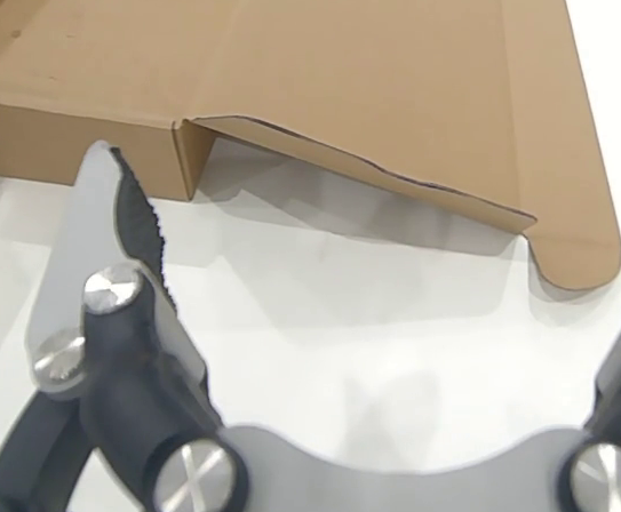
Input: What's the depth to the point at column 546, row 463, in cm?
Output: Roughly 6.3 centimeters from the viewpoint.
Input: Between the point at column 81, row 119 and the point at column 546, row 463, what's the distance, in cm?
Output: Roughly 27.9 centimeters.
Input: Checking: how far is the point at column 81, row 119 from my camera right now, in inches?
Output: The camera is 11.3 inches from the point at column 81, row 119.
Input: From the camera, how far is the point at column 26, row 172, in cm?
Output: 33.6 centimeters from the camera.
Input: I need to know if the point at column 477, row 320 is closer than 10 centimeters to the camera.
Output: No.
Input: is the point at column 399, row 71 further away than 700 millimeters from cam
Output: No.
